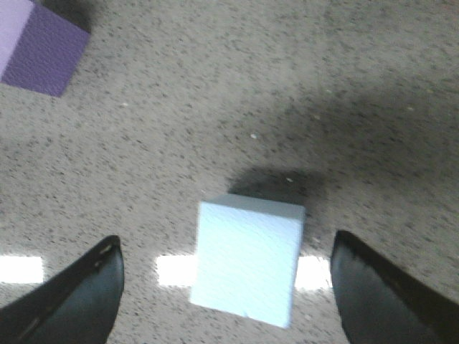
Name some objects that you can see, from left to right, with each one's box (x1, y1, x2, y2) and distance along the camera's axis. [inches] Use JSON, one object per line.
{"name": "purple block", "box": [0, 0, 89, 96], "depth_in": 10.3}
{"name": "light blue block", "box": [190, 194, 306, 328], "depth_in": 8.0}

